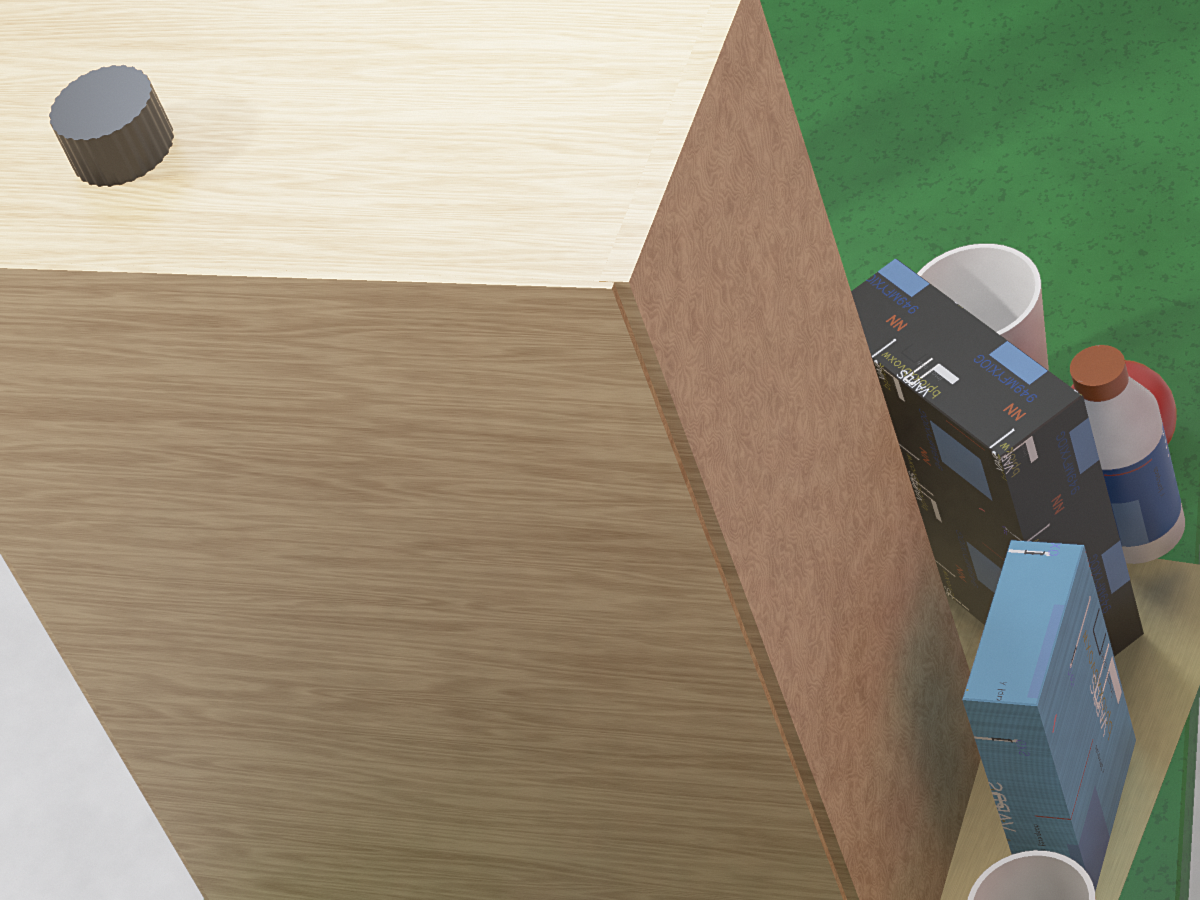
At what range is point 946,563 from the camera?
2.062 meters

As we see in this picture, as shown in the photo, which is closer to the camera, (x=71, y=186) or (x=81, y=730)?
(x=71, y=186)

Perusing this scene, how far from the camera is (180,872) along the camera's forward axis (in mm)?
2957

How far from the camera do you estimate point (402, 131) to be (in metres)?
1.625

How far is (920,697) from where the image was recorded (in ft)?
6.257

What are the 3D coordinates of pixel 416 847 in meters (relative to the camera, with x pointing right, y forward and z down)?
(-0.095, 1.914, 0.206)

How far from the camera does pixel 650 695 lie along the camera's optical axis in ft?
5.715

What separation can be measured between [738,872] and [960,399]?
0.277 m

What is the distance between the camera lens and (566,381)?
62.10 inches

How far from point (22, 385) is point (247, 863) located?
1.261 ft

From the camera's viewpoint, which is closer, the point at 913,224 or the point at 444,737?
the point at 444,737

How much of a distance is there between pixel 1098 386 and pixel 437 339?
0.528 metres

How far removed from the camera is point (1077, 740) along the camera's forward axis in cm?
188.4

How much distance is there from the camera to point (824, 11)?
246.7 centimetres

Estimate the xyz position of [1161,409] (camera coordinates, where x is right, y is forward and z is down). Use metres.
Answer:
(0.318, 2.087, -0.023)

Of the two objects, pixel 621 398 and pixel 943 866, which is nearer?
pixel 621 398

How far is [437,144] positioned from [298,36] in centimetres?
11.7

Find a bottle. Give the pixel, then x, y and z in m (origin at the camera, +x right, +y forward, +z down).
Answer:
(1130, 454), at (0.289, 2.010, 0.002)
